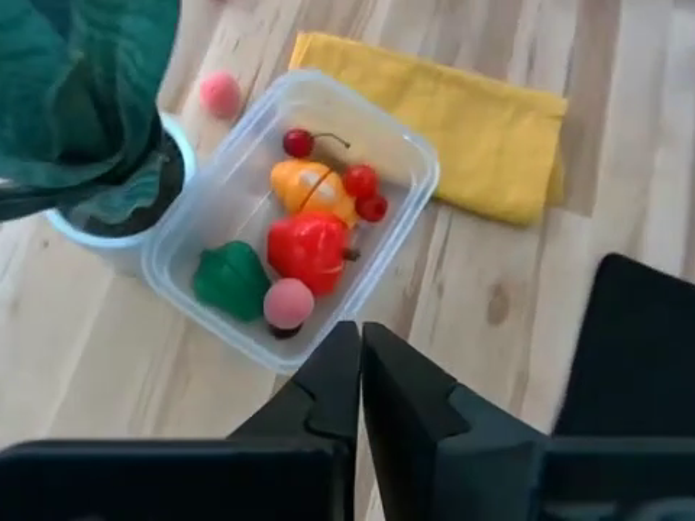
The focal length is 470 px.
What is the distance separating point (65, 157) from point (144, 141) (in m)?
0.037

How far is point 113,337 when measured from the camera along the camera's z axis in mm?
325

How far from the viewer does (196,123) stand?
370mm

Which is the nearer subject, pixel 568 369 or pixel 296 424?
pixel 296 424

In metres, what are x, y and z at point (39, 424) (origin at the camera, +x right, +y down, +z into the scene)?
(-0.208, 0.111, 0.304)

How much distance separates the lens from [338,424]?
0.061 m

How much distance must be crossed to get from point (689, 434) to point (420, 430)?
413 mm

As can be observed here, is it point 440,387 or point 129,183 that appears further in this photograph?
point 129,183

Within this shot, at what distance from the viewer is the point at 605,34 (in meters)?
0.471

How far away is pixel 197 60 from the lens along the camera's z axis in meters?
0.383

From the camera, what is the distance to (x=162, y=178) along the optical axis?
287mm

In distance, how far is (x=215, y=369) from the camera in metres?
0.332

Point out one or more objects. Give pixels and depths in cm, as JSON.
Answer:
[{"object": "tupperware", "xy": [419, 157], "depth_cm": 30.8}]

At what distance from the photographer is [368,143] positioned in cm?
33.3

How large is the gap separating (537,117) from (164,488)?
1.449 feet

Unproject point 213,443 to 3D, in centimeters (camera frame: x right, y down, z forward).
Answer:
(-1.0, 1.4, 3.4)

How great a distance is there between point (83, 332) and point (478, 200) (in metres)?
0.316

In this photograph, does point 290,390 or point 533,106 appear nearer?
point 290,390
